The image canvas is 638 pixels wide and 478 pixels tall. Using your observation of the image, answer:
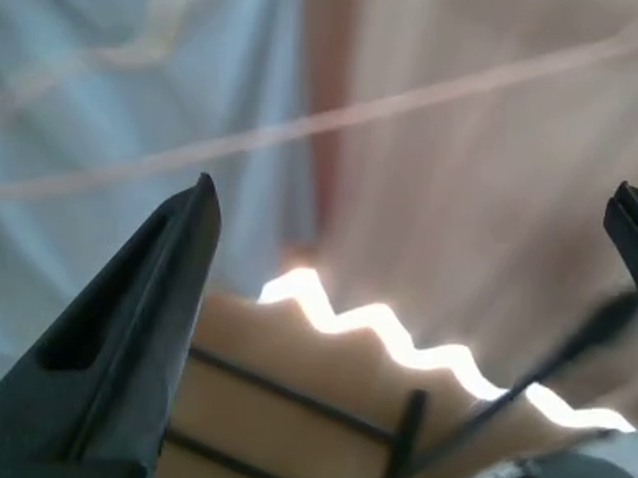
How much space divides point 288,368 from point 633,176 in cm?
72.6

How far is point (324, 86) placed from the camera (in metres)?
0.635

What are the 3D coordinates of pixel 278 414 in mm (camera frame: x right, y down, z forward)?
(-74, 336, 1041)

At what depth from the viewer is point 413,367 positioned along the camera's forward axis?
43.47 inches

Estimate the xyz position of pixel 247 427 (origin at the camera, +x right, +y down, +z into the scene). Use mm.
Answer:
(-130, 354, 1025)

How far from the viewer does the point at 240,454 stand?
100.6 cm

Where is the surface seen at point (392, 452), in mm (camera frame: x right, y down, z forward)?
(144, 415, 1034)

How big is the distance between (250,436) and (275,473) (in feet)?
0.267

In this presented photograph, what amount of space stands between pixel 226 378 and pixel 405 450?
1.231 feet

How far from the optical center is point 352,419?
1.055 metres

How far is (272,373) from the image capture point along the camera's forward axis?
107.2 centimetres

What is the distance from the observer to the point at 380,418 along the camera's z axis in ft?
3.468

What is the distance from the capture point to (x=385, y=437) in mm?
1045

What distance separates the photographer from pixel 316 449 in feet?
3.351

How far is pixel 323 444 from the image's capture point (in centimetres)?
102.7
